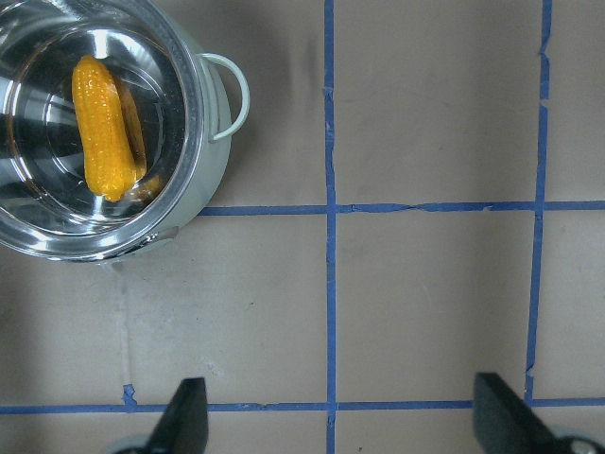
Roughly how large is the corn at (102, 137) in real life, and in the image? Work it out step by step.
Actual size ≈ 13.1 cm
Edges: (80, 61), (120, 198)
Apparent size = √((120 - 80)² + (198 - 61)²) = 143 px
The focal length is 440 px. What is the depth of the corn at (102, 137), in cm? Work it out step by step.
Depth = focal length · actual size / apparent size = 440 · 13.1 / 143 = 40.3 cm
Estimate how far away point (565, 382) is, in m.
0.52
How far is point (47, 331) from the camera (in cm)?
51.4
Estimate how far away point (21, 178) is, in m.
0.42
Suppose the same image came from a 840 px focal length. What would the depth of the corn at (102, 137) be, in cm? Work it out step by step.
Depth = focal length · actual size / apparent size = 840 · 13.1 / 143 = 77.0 cm
